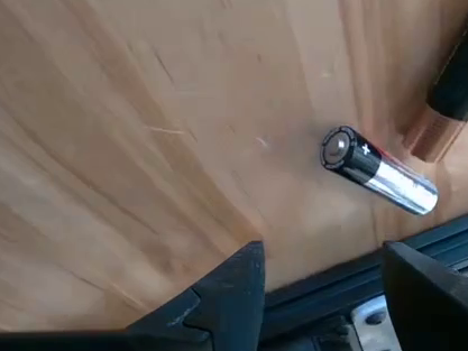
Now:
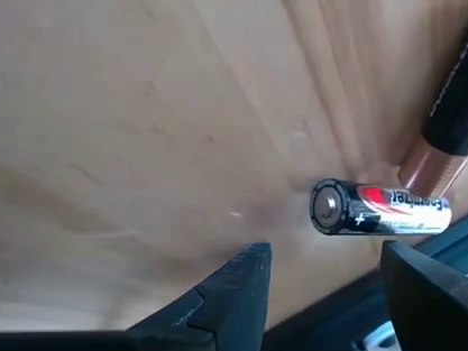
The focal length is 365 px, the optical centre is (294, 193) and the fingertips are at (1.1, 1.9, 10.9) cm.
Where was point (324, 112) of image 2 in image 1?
[348, 56]
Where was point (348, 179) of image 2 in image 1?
[359, 132]
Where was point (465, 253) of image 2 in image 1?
[454, 247]
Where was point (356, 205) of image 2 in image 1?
[360, 151]
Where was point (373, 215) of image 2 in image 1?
[375, 164]
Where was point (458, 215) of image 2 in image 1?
[451, 214]
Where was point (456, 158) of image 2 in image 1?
[452, 122]
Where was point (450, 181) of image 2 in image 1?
[445, 146]
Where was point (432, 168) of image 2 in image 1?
[431, 137]
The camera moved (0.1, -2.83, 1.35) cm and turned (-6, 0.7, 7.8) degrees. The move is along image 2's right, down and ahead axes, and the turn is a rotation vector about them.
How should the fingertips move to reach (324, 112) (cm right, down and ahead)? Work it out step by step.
Match in image 1: (348, 56)
Lens distortion: small
With the camera's turn undone = (348, 56) rotated by (6, -0.7, -7.8) degrees = (323, 5)
Shift in y = 5 - 112 = -107 px
Pixels from centre = 5 - 193 = -188 px
Depth = (focal length * move down - pixels from centre * move ahead) / shift = (365 * (-2.83) - (-188) * 1.35) / (-107) = (-1032.95 - (-253.8)) / (-107) = -779.15 / (-107) = 7.3 cm
Right of the camera = (x - centre x) * depth / focal length = (324 - 294) * 7.3 / 365 = 0.6 cm
Down from the camera = (y - centre y) * depth / focal length = (112 - 193) * 7.3 / 365 = -1.6 cm
From the fingertips = (right, down, depth) - fingertips = (0.6, -1.6, 7.3) - (1.1, 1.9, 10.9) = (-0.5, -3.5, -3.6) cm
Between the fingers? no
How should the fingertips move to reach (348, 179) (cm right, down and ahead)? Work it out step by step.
Match in image 1: (359, 132)
Lens distortion: small
With the camera's turn undone = (359, 132) rotated by (6, -0.7, -7.8) degrees = (344, 84)
Shift in y = 84 - 179 = -95 px
Pixels from centre = 84 - 193 = -109 px
Depth = (focal length * move down - pixels from centre * move ahead) / shift = (365 * (-2.83) - (-109) * 1.35) / (-95) = (-1032.95 - (-147.15)) / (-95) = -885.8 / (-95) = 9.3 cm
Right of the camera = (x - centre x) * depth / focal length = (348 - 294) * 9.3 / 365 = 1.4 cm
Down from the camera = (y - centre y) * depth / focal length = (179 - 193) * 9.3 / 365 = -0.4 cm
From the fingertips = (right, down, depth) - fingertips = (1.4, -0.4, 9.3) - (1.1, 1.9, 10.9) = (0.3, -2.3, -1.6) cm
Between the fingers? no
